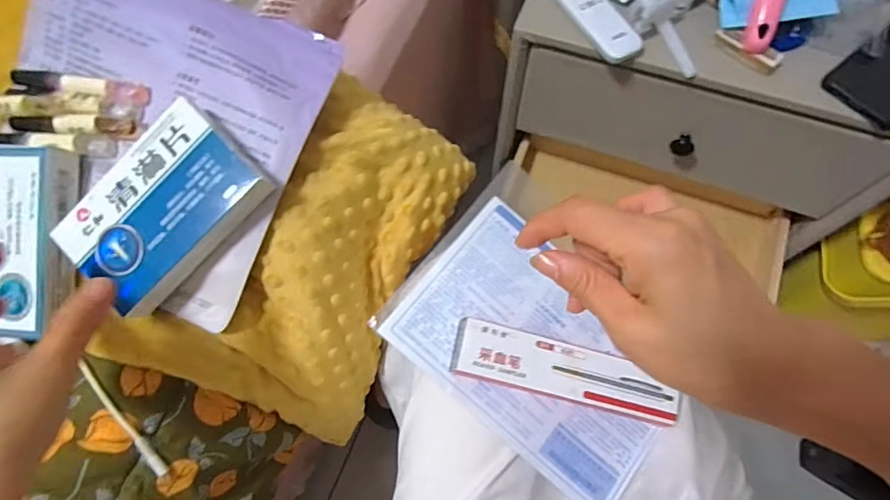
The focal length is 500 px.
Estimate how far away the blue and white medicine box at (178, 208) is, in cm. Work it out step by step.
Edge pixels: (85, 277), (228, 135)
Real size ≈ 14.1 cm
Size in pixels = √((228 - 85)² + (277 - 135)²) = 202 px
Distance = focal length · real size / size in pixels = 500 · 14.1 / 202 = 34.9 cm
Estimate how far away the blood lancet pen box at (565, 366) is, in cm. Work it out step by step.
Edge pixels: (453, 346), (680, 402)
Real size ≈ 16.3 cm
Size in pixels = √((680 - 453)² + (402 - 346)²) = 234 px
Distance = focal length · real size / size in pixels = 500 · 16.3 / 234 = 34.8 cm
